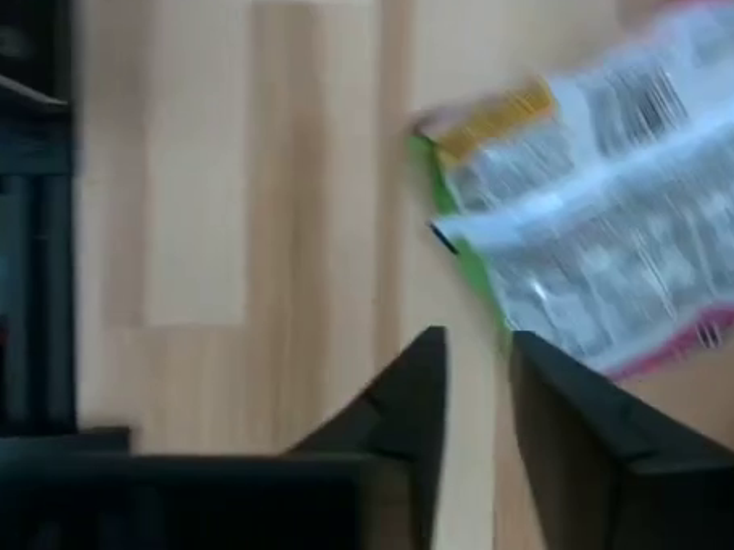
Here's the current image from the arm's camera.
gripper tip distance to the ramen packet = 8.3 cm
